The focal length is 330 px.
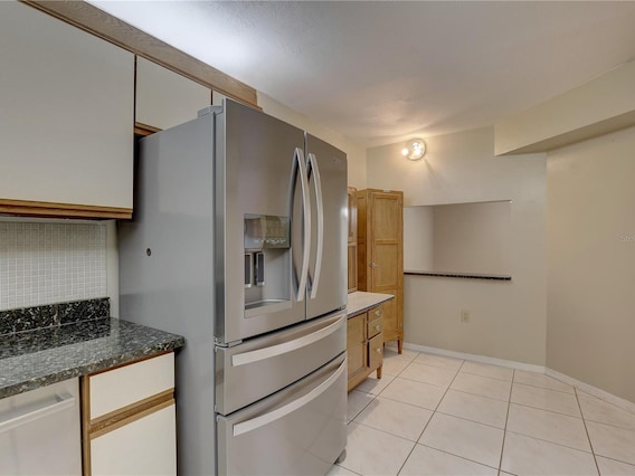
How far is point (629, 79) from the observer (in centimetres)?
229

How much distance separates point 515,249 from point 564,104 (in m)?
1.35

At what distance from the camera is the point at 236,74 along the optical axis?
232cm

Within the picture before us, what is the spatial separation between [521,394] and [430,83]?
2582 mm

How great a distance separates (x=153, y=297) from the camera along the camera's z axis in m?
1.46

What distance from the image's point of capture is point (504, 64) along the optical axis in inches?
89.1

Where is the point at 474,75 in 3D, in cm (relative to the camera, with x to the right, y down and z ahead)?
(110, -115, 241)

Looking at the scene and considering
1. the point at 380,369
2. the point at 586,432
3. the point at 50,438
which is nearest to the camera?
the point at 50,438

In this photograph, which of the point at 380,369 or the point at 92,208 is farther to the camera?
the point at 380,369

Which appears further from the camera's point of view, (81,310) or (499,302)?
(499,302)

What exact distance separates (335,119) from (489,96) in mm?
1291

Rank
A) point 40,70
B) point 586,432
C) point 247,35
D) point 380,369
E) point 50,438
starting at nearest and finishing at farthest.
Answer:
point 50,438 → point 40,70 → point 247,35 → point 586,432 → point 380,369

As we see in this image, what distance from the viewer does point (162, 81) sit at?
5.17 feet

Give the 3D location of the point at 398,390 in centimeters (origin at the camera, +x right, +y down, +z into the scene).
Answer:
(68, 129, 286)

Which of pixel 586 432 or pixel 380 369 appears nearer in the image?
pixel 586 432

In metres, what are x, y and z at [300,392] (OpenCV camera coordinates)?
(-0.08, 0.70, 1.50)

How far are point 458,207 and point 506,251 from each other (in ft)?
2.11

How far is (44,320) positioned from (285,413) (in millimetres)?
1151

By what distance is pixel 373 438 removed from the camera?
2.16 metres

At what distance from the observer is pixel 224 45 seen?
6.35ft

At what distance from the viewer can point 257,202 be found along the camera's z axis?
1.32 metres

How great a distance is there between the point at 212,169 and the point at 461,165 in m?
3.11

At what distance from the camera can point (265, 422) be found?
4.39ft
